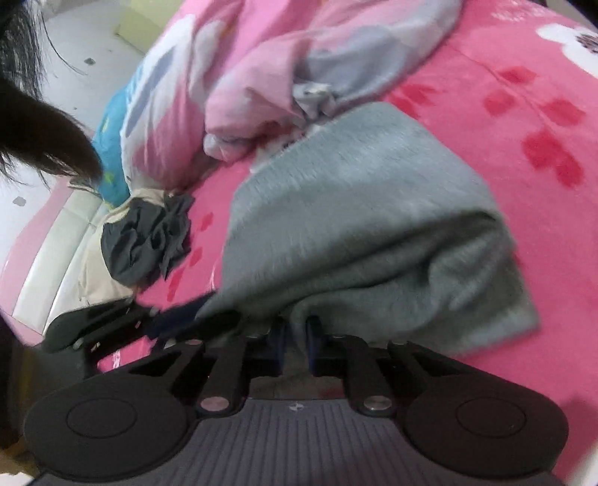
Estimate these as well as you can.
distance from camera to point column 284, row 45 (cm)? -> About 35.1 centimeters.
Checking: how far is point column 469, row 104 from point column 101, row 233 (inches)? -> Somewhere around 35.9 inches.
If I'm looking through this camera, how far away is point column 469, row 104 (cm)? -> Around 23.6 centimeters.
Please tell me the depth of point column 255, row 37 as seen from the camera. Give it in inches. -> About 17.4 inches from the camera.
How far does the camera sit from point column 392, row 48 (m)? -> The camera is 0.309 meters from point column 392, row 48.
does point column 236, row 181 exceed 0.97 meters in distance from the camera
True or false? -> False.
